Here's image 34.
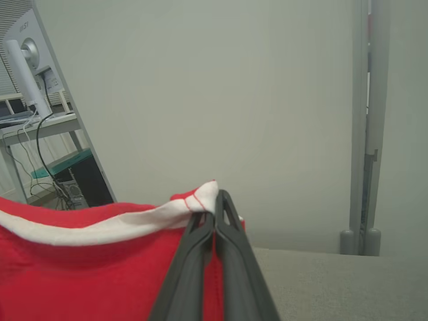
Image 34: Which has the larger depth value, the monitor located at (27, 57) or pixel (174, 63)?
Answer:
That's the monitor located at (27, 57).
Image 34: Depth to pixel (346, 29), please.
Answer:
About 49.5 cm.
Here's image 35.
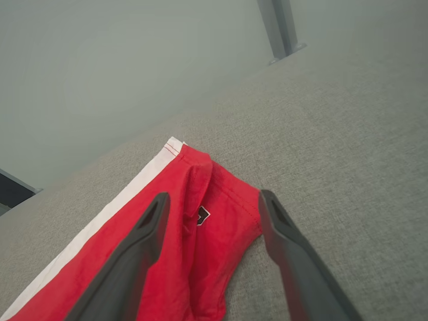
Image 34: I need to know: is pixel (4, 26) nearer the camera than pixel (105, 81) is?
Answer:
no
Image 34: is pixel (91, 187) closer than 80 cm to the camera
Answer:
no
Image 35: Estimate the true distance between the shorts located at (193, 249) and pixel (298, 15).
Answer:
My estimate is 57.2 cm.
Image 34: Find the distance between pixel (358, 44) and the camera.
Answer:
Close to 49.7 cm.
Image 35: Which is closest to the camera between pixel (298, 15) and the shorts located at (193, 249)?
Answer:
The shorts located at (193, 249) is closest.
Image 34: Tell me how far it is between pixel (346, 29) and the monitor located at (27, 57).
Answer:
Around 124.0 cm.
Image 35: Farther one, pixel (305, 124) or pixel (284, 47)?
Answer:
Pixel (284, 47) is farther.
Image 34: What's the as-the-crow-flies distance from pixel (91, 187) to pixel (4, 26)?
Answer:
~167.7 cm
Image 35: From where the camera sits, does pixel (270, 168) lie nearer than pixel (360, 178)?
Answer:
no
